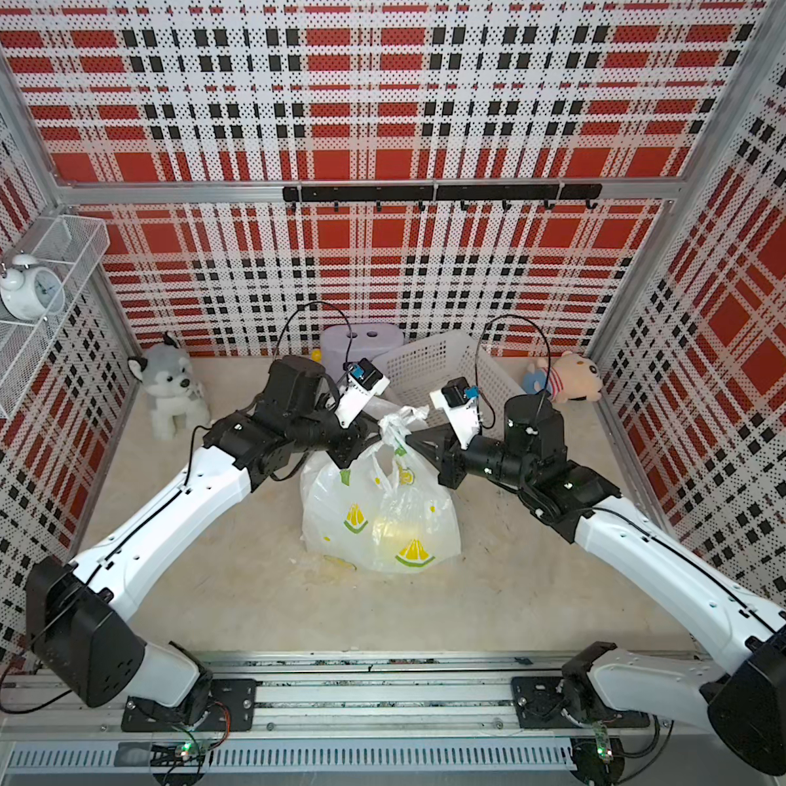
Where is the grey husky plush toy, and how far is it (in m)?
(178, 399), 1.014 m
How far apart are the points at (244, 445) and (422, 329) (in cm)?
81.2
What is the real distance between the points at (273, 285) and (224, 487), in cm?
72.3
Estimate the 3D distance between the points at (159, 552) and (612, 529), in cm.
46.5
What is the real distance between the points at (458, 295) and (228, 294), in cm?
54.7
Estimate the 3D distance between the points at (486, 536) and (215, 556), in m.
0.524
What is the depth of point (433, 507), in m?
0.827
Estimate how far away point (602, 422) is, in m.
1.135
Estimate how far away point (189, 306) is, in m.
1.156
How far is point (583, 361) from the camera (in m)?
1.111
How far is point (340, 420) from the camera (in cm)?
66.1
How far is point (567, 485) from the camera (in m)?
0.566
